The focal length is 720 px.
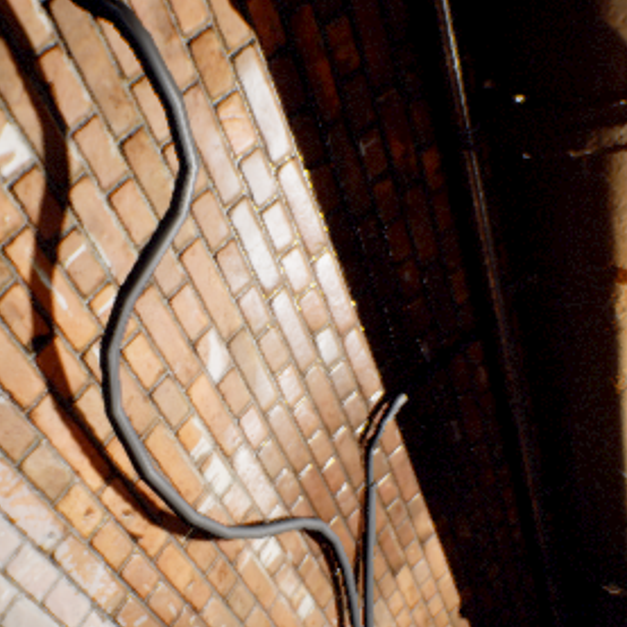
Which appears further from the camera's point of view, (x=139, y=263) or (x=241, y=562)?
(x=241, y=562)

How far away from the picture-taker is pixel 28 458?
154 cm

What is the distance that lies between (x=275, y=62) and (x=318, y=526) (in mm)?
1446

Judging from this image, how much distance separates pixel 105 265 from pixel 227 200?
1.33 ft

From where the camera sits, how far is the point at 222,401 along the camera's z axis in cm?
205

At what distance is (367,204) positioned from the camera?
226cm

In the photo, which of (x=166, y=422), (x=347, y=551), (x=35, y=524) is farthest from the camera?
(x=347, y=551)

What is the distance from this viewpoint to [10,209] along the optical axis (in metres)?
1.46

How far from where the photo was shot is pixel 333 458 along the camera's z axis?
2.52m

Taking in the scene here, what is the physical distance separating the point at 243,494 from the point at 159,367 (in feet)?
1.88

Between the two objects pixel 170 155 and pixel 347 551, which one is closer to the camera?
pixel 170 155

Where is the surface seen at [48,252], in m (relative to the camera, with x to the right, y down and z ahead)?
(-0.58, -0.13, 1.54)

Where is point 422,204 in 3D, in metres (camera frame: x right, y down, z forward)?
(0.32, -0.32, 2.38)

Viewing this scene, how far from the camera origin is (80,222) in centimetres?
160

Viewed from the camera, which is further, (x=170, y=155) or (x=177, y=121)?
(x=170, y=155)

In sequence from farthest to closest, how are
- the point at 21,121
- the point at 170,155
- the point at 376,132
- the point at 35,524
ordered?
the point at 376,132
the point at 170,155
the point at 35,524
the point at 21,121

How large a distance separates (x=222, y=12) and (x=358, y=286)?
917mm

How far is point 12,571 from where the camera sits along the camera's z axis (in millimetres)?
1528

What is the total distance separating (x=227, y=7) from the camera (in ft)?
5.85

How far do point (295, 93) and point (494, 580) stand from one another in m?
2.72

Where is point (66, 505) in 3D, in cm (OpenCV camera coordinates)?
(-60, 46, 164)

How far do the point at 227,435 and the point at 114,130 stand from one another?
91cm

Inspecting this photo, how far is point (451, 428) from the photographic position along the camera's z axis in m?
2.94
